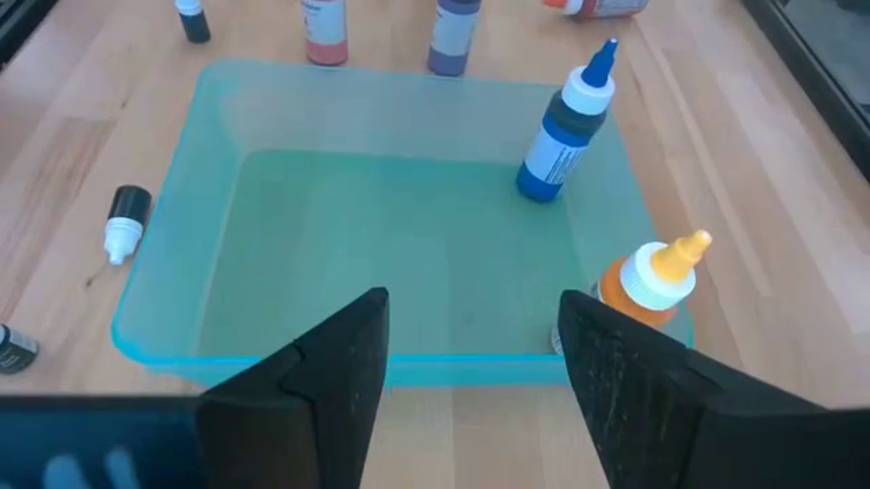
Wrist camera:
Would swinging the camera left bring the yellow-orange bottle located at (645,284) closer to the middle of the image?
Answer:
No
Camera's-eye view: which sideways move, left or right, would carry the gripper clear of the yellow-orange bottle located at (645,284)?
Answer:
Left
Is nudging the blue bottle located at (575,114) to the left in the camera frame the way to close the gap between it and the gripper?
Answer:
Yes
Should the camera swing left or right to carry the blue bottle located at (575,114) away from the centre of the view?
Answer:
Left
